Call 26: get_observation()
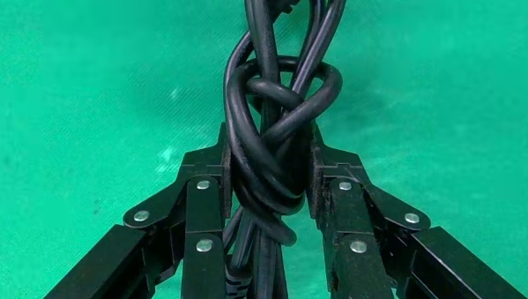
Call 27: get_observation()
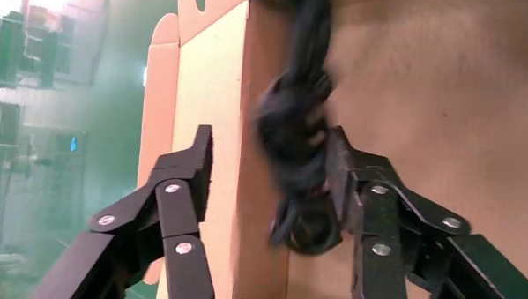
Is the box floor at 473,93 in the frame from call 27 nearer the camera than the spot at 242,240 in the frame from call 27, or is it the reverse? The box floor at 473,93 in the frame from call 27
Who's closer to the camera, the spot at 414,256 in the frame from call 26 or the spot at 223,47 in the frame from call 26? The spot at 414,256 in the frame from call 26
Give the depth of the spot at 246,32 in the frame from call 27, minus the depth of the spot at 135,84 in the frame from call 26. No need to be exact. 8 centimeters
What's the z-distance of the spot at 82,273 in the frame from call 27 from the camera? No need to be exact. 9 centimeters
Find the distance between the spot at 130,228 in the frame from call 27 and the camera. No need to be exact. 11 centimeters
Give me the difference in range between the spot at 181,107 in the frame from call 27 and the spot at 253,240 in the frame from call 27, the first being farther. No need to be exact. 11 centimeters
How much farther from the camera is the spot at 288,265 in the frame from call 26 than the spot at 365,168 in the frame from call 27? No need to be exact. 8 centimeters
